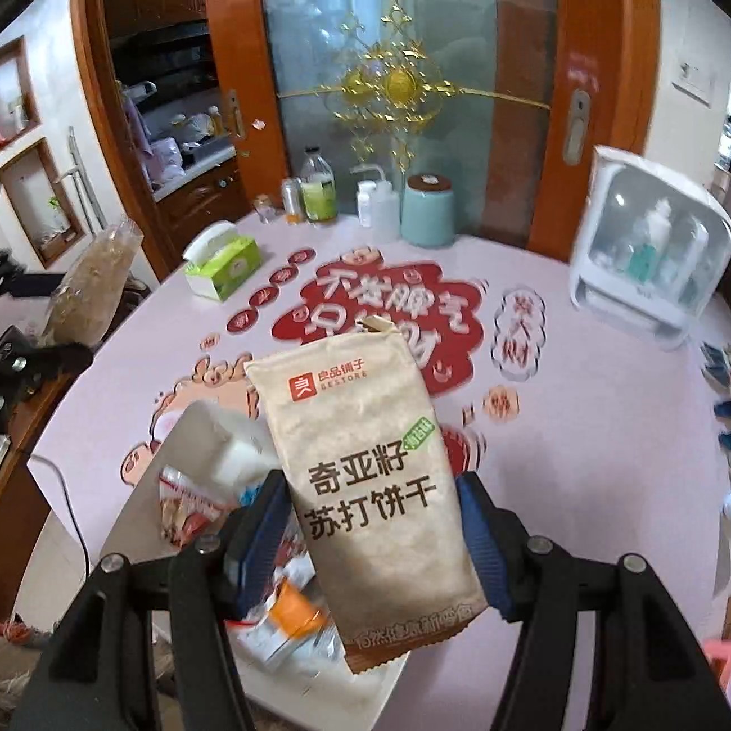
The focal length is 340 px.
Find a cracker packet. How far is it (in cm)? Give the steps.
Location: (372, 484)
Opposite edges: (298, 519), (450, 467)
Span in pixels = √((450 - 298)² + (519 - 467)²) = 161 px
Physical span ≈ 5.3 cm
Depth = focal length · physical span / span in pixels = 340 · 5.3 / 161 = 11.2 cm
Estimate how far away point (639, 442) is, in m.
0.38
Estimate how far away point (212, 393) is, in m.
0.47
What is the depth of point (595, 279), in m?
0.46
